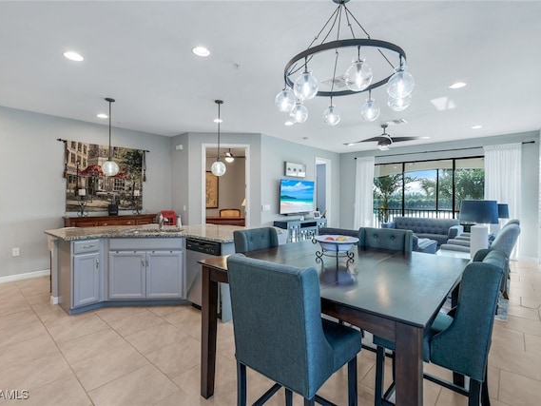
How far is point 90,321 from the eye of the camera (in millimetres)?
3008

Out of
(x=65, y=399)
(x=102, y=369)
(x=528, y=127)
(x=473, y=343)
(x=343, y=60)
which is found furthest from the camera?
(x=528, y=127)

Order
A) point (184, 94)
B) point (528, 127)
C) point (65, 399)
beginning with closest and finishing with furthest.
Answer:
1. point (65, 399)
2. point (184, 94)
3. point (528, 127)

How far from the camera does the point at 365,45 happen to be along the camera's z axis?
1.61m

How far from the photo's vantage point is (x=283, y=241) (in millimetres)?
3717

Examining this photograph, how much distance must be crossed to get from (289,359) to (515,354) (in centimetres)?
235

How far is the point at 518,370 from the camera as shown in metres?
2.22

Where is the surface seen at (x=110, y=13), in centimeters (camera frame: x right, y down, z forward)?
(-120, -142, 216)

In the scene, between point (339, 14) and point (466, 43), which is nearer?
point (339, 14)

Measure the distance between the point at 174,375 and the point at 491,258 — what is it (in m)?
2.19

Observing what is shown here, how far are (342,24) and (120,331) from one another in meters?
3.37

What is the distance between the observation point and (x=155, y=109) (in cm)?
446

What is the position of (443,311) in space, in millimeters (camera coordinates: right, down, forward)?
(1830, 1148, 3097)

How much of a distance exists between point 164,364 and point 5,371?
1.16 metres

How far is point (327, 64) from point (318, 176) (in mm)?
7721

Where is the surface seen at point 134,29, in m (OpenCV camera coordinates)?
(-1.12, -1.42, 2.37)

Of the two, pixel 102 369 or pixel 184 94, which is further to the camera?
pixel 184 94

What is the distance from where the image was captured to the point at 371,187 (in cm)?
820

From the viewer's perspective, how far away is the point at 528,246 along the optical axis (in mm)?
5955

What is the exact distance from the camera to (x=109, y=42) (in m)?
2.54

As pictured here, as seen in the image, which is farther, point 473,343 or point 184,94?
point 184,94

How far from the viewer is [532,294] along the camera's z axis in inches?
154

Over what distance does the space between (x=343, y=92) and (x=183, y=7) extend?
4.34 feet
